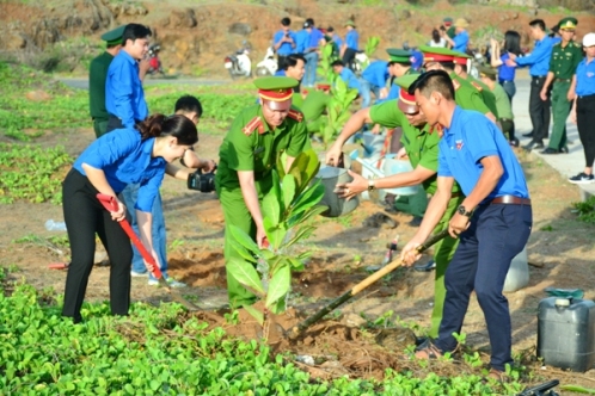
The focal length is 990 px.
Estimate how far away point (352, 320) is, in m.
6.842
